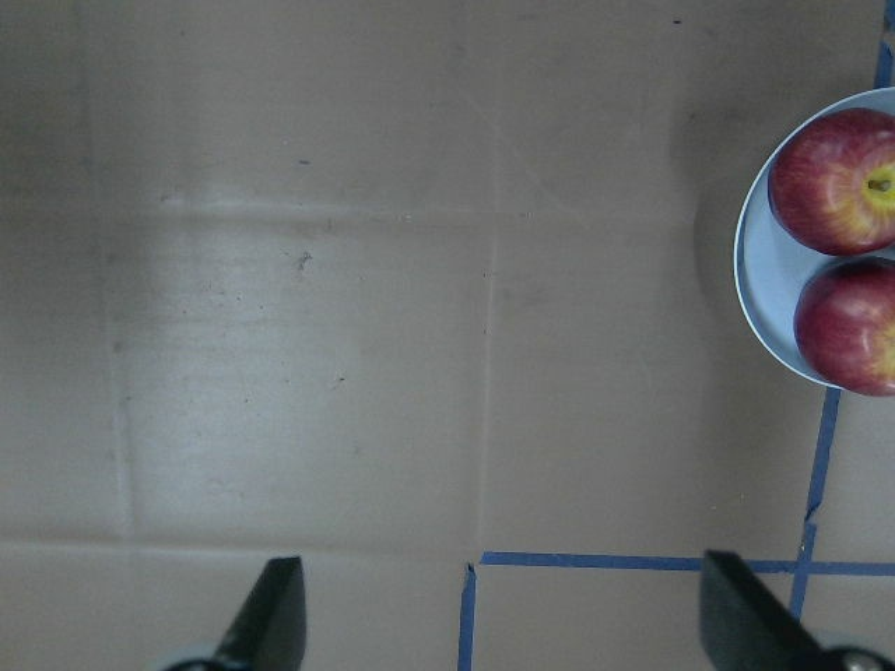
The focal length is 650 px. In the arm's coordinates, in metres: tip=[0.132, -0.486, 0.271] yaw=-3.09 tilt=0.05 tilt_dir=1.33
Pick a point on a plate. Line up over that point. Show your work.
Plate: at (755, 267)
Going straight down, the gripper lands at: (474, 359)
Gap right in the image ≈ 0.178 m
Gap up in the image ≈ 0.057 m
Image right, in the arm's axes = (cos(yaw), sin(yaw)) = (cos(-3.09), sin(-3.09)) = (-0.999, -0.052)
Image up, in the arm's axes = (-sin(yaw), cos(yaw)) = (0.052, -0.999)
Move = gap right × image right + gap up × image up = 0.178 × (-0.999, -0.052) + 0.057 × (0.052, -0.999) = (-0.175, -0.066) m
Goal = tip + move = (0.132, -0.486) + (-0.175, -0.066) = (-0.043, -0.552) m
Length of the move = √((-0.175)² + (-0.066)²) = 0.187 m
Lined up already (within 0.02 m)? 0.187 ≥ 0.02, so no
